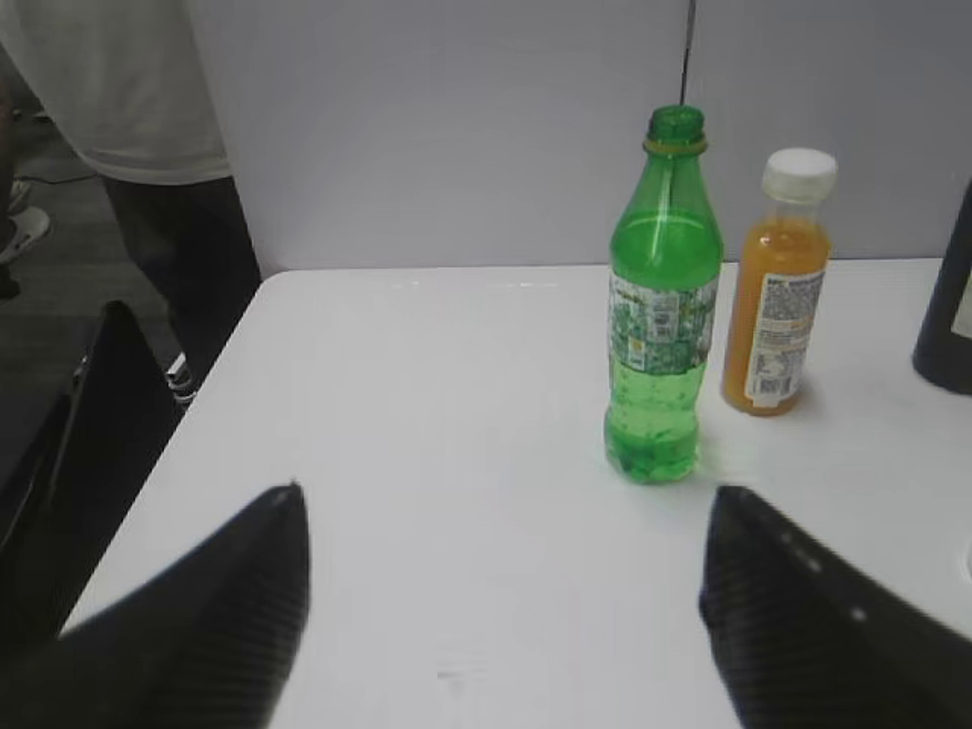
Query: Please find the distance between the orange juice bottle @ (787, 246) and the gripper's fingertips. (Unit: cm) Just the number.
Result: 39.6
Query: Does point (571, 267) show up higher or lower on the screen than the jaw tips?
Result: higher
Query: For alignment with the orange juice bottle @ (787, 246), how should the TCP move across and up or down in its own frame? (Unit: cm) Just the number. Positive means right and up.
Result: (17.8, -3.4)
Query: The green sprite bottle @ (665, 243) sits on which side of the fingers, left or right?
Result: right
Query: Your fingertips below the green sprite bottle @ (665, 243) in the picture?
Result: yes
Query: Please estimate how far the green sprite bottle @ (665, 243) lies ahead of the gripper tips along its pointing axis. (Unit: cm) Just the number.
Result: 28.0
